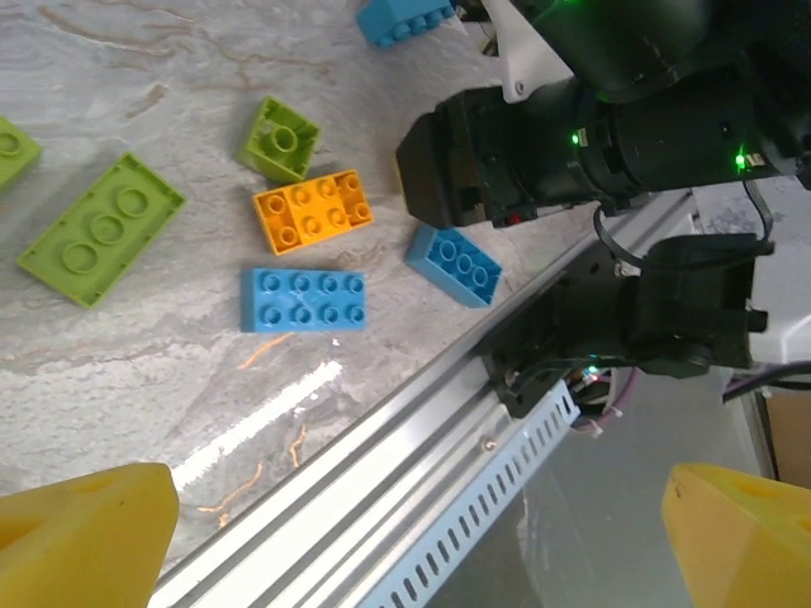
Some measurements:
**Question:** If a wipe transition reveals the image starting from the left edge, is the gripper revealed before or after the lime brick seen at column 281, row 138? Answer in JSON.
**Answer:** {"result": "after"}

**Question:** In a NumPy image array indexed as img[row, col] with row 0 at the top, is the row index of the blue brick seen at column 306, row 300 larger than that of the lime brick seen at column 281, row 138? Answer in JSON.
**Answer:** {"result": "yes"}

